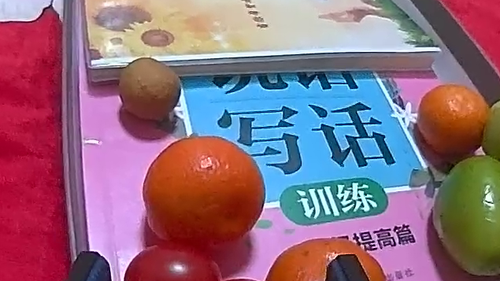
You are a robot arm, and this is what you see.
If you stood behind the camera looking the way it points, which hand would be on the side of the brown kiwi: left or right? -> Left.
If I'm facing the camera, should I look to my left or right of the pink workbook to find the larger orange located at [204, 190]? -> Right.
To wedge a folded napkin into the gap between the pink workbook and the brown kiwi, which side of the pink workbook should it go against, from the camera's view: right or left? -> Left.
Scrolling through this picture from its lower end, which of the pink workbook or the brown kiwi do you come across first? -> The pink workbook.
